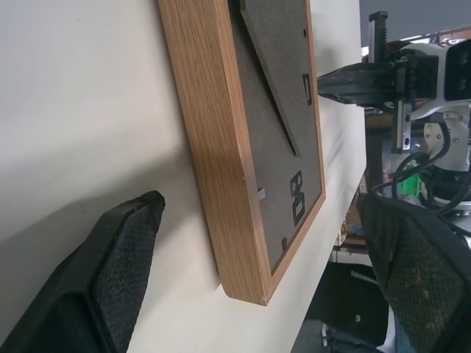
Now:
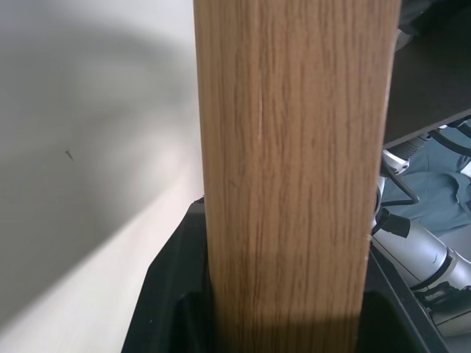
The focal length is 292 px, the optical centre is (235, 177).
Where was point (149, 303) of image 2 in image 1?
on the gripper
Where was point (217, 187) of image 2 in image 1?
moved
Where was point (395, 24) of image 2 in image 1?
moved
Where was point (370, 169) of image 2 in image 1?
moved
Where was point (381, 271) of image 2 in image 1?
on the gripper
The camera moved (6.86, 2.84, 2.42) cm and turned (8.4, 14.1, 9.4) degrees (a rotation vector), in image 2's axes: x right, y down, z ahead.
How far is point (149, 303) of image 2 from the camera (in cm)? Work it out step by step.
In image 1: it moves with the camera, so can't triangulate
Depth ~ 5.9 cm
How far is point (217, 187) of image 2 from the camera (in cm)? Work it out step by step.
In image 1: it moved, so can't triangulate
Depth ~ 5.8 cm
